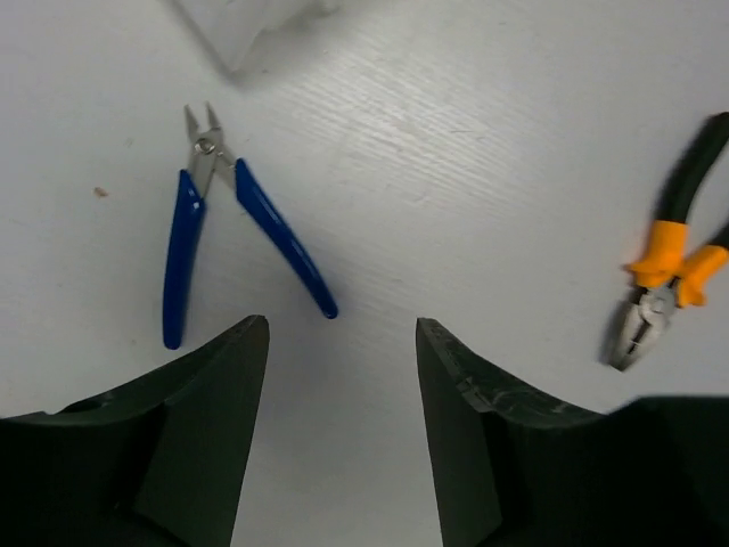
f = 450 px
- Which side, right or left, should the arm veer to deliberately nudge the orange-and-black pliers at (669, 282)?
= right
- If the robot was trying to centre the orange-and-black pliers at (669, 282), did its aim overshoot to the right?
= no
